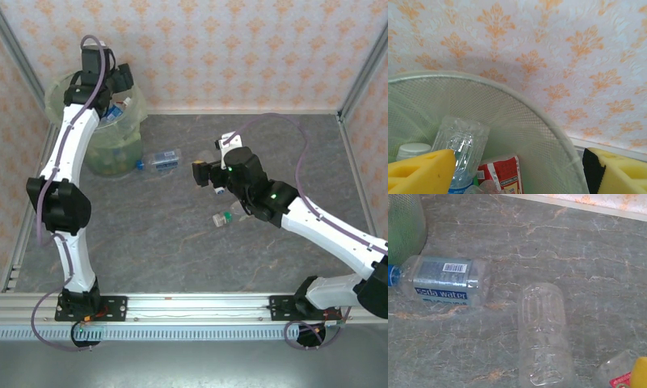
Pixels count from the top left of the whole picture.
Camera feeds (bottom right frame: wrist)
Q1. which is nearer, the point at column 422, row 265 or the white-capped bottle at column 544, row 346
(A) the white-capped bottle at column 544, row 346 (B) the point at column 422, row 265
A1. (A)

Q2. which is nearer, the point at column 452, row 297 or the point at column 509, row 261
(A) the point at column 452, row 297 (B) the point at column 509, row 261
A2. (A)

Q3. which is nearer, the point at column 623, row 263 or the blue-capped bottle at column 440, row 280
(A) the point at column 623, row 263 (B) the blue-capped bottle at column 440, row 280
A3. (B)

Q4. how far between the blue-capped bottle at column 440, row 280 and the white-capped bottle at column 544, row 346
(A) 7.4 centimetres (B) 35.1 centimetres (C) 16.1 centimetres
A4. (C)

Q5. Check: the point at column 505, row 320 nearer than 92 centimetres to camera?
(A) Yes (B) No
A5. (A)

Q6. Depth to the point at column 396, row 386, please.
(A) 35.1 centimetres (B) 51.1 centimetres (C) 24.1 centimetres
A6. (A)

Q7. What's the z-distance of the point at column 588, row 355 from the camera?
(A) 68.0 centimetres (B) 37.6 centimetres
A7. (B)

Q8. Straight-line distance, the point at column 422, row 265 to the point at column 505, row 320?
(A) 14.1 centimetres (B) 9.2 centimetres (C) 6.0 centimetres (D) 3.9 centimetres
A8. (A)

